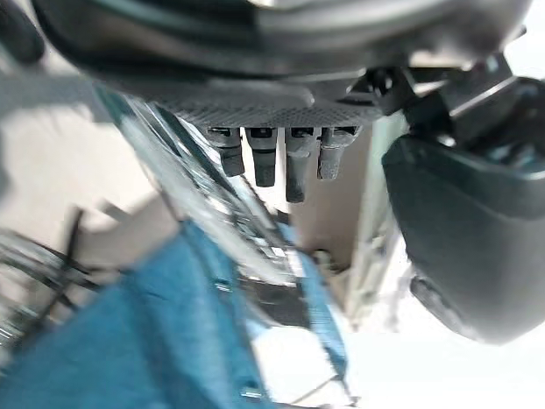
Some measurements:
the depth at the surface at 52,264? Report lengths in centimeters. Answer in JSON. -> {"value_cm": 73.6}
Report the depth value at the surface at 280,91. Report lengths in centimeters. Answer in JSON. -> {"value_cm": 6.2}
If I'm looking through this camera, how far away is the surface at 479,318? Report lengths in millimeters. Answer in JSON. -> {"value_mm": 71}
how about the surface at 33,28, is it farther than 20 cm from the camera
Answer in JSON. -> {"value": true}
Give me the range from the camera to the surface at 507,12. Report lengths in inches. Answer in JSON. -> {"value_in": 1.7}
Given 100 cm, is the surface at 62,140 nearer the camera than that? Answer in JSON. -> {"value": true}
